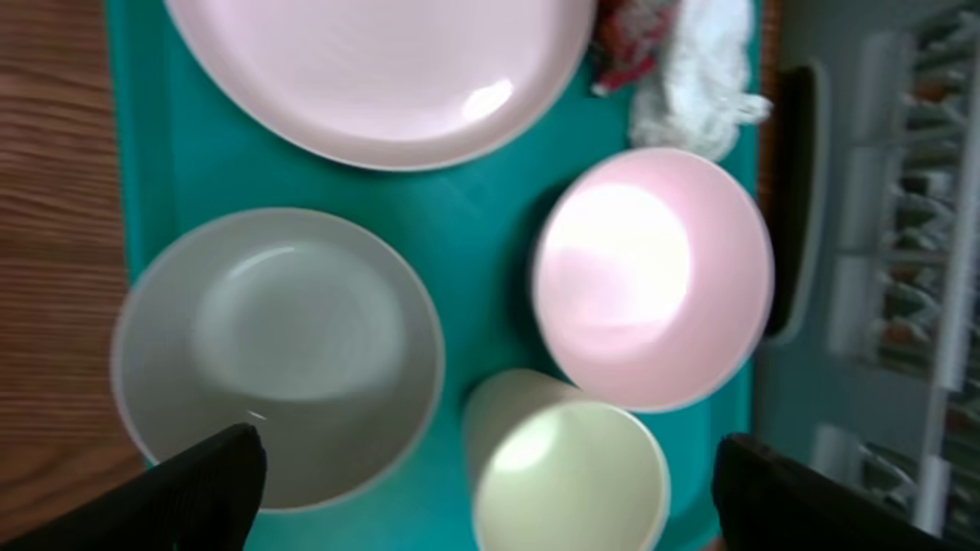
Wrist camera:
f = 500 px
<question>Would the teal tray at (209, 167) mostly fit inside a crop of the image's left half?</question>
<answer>Yes</answer>
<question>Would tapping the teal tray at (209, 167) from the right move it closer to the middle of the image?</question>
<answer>No</answer>
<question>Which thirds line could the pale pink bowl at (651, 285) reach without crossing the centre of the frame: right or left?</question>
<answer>Right</answer>
